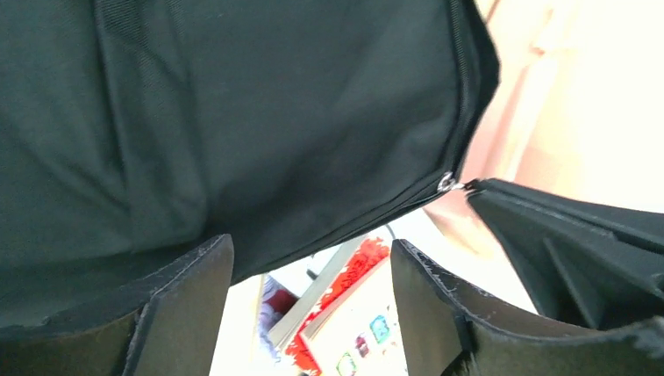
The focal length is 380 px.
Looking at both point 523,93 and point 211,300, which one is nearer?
point 211,300

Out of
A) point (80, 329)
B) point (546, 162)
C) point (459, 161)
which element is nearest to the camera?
point (80, 329)

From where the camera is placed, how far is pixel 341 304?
1.056 ft

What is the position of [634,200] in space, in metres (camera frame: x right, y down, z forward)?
(0.215, 0.009, 0.268)

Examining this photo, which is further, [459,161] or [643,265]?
[459,161]

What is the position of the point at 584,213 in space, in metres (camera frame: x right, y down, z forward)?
(0.109, 0.011, 0.163)

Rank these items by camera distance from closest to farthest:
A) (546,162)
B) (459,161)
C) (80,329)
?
(80,329) < (459,161) < (546,162)

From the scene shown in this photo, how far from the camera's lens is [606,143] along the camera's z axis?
0.293 meters

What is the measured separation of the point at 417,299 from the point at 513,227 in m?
0.098

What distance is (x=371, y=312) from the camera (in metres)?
0.343

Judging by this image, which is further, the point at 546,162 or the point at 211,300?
the point at 546,162

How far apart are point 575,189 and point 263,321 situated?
0.925 feet

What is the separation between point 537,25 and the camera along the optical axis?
37.5cm

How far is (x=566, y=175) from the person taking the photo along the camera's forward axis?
0.990 feet

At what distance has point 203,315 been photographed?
113 millimetres

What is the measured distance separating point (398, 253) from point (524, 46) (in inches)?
13.34

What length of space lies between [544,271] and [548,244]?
0.020 m

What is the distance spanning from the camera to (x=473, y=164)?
0.363 m

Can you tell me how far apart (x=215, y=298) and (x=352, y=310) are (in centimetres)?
22.2

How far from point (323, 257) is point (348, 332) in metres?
0.067

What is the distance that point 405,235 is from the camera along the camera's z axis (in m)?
0.395

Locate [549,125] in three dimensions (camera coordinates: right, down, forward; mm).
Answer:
(189, -54, 326)

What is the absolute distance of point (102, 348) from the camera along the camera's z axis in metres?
0.063
